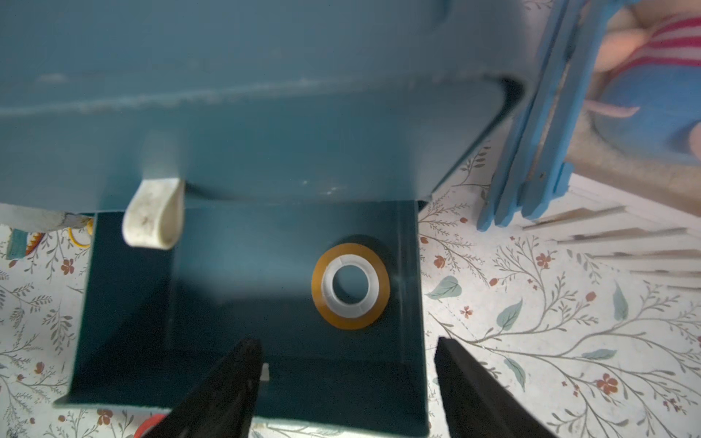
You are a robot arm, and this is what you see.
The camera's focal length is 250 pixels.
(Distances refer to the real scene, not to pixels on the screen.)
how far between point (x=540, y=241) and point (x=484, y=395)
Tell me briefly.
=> That's roughly 23.5 cm.
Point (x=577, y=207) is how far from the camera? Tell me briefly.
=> That's 16.8 cm.
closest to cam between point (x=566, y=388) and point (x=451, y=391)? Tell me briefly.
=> Point (x=451, y=391), I think.
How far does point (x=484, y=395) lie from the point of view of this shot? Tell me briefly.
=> 6.7 cm from the camera.
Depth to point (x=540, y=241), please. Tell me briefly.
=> Depth: 24.3 cm.
